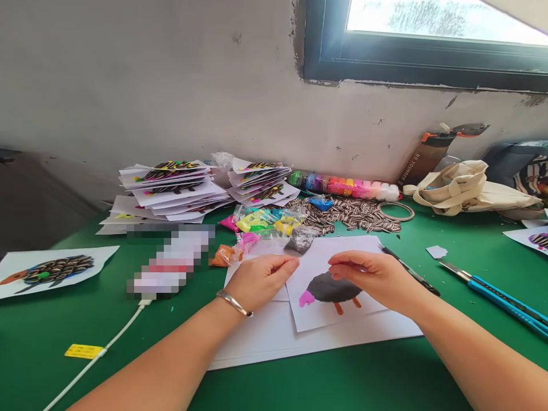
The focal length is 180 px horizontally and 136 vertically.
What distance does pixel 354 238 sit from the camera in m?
0.358

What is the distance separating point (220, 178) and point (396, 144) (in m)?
0.495

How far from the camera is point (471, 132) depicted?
36.4 cm

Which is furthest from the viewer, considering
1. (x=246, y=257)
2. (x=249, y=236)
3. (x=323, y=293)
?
(x=249, y=236)

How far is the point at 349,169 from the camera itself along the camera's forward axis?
53.3cm

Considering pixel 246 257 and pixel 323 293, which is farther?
pixel 246 257

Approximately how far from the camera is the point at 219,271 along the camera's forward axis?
329 millimetres

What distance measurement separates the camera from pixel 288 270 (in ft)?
0.846

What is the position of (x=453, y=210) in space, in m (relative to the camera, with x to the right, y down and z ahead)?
(0.442, 0.015, 0.365)

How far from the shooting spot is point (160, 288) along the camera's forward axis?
0.283 metres

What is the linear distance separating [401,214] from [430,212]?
91 mm

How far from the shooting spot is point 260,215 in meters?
0.412

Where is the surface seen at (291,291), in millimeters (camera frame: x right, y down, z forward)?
(30, 180, 278)

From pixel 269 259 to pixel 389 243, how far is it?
26.7 cm

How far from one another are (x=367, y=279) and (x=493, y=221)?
49.2 centimetres

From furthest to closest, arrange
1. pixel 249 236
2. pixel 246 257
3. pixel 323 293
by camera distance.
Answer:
pixel 249 236, pixel 246 257, pixel 323 293

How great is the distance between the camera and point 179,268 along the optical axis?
35.5cm

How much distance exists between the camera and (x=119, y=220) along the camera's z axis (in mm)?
418

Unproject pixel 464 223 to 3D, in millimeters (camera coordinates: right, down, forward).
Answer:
(482, 59, 370)

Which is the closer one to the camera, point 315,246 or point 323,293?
point 323,293

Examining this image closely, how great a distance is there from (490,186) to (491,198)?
2.75 inches

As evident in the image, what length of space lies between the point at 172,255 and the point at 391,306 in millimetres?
438
